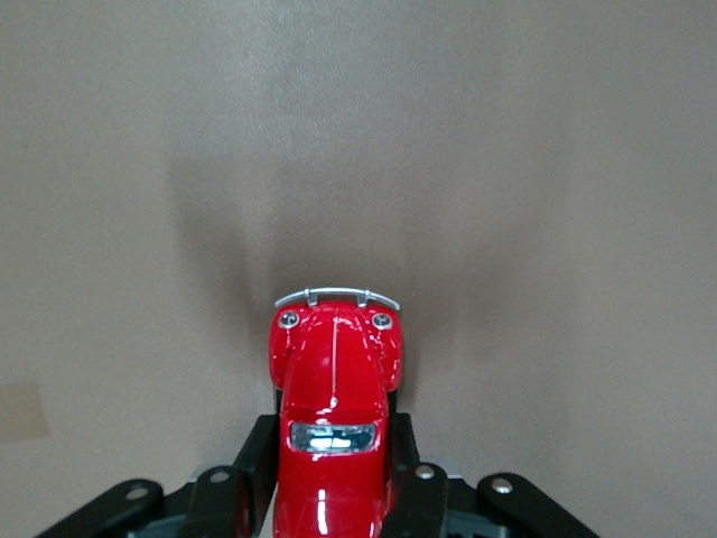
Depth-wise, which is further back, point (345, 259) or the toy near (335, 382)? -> point (345, 259)
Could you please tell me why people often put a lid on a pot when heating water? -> A lid keeps the heat in, so the water boils faster.
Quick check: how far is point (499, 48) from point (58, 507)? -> roughly 23.8 cm
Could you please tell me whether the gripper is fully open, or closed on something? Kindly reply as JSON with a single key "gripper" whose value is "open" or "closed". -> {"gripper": "closed"}
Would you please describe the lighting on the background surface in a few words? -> Dim, with soft shadows
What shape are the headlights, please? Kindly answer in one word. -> Round
